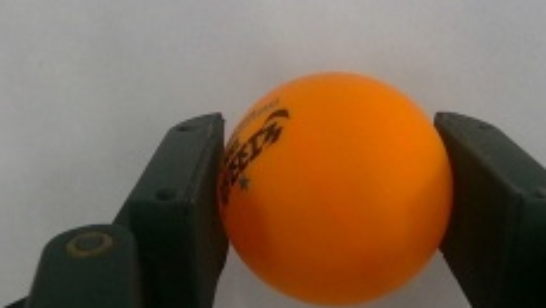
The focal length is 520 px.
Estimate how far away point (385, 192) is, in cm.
7.8
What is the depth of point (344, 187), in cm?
7.8
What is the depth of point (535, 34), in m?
0.116
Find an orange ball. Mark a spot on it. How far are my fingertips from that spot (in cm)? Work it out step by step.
Where the fingertips would meet: pixel (333, 197), depth ≈ 11.2 cm
Orange ball: pixel (337, 168), depth ≈ 7.8 cm
Forward = object depth - fingertip depth = 7.8 - 11.2 = -3.4 cm
Right of the fingertips ≈ -0.2 cm
Down from the fingertips ≈ -0.6 cm
Distance = sqrt(forward^2 + right^2 + down^2) = sqrt((-3.4)^2 + (-0.2)^2 + (-0.6)^2) = 3.5 cm
